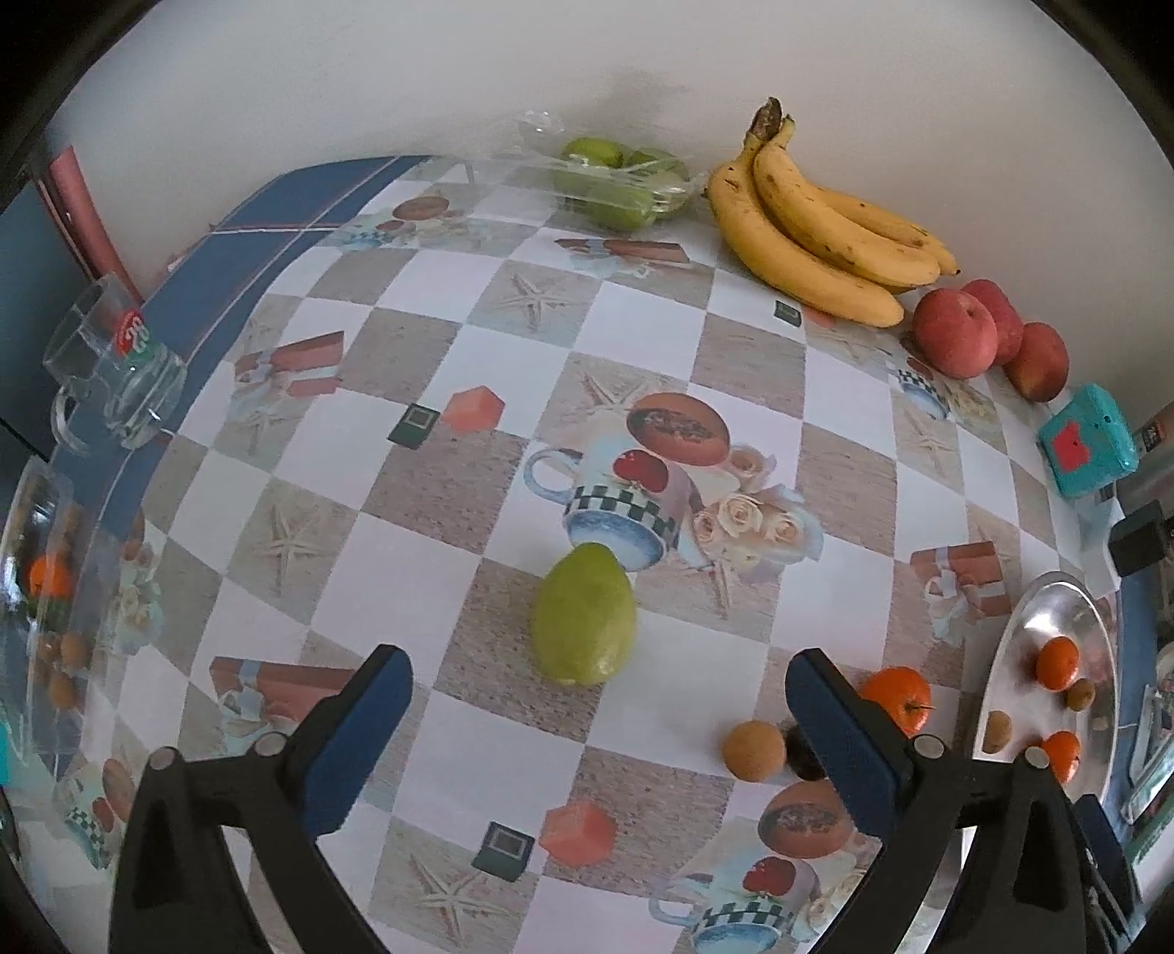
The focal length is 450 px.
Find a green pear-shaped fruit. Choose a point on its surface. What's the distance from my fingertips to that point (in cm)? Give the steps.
Where the fingertips would meet: pixel (593, 633), depth ~ 13.1 cm
Green pear-shaped fruit: pixel (585, 607), depth ~ 15.3 cm
Ahead = object depth - fingertip depth = 15.3 - 13.1 = 2.2 cm
Right of the fingertips ~ -0.3 cm
Down from the fingertips ~ -0.3 cm
Total distance = sqrt(ahead**2 + right**2 + down**2) = sqrt(2.2**2 + (-0.3)**2 + (-0.3)**2) = 2.2 cm
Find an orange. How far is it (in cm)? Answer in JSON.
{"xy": [899, 690], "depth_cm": 15.2}
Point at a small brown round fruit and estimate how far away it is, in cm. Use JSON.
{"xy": [752, 750], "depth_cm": 14.9}
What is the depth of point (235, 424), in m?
0.209
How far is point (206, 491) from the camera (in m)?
0.193
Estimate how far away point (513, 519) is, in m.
0.200
